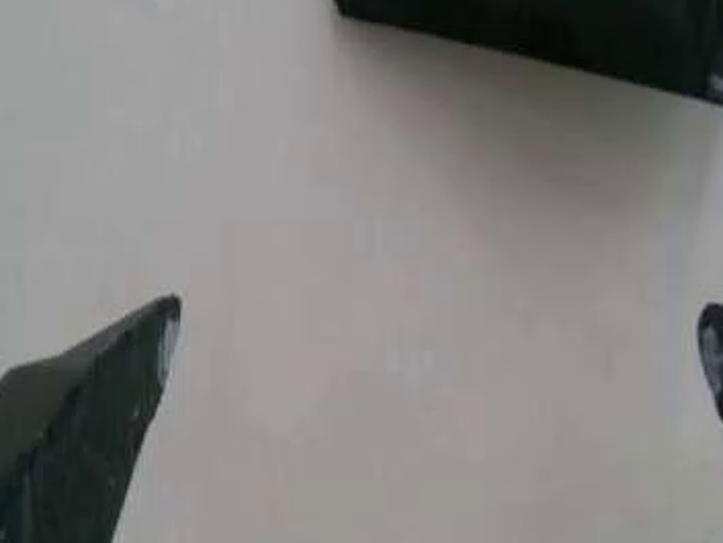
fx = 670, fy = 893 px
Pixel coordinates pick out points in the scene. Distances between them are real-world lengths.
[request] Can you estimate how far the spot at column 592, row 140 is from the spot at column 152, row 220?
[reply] 30.2 cm
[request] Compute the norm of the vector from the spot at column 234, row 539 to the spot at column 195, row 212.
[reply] 19.3 cm
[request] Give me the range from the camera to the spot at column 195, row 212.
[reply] 41.1 cm
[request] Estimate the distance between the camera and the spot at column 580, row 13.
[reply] 38.0 cm
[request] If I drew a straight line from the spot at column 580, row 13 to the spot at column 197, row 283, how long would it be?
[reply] 26.1 cm
